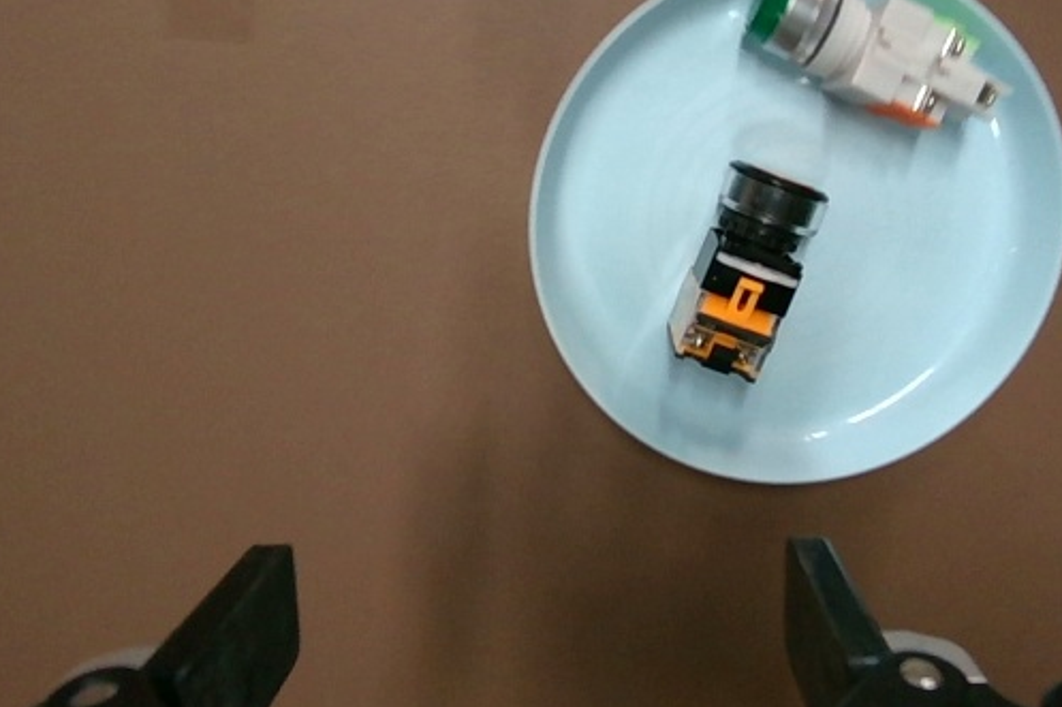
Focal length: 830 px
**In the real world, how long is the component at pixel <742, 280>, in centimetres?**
6.5

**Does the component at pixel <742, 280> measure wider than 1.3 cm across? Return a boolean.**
true

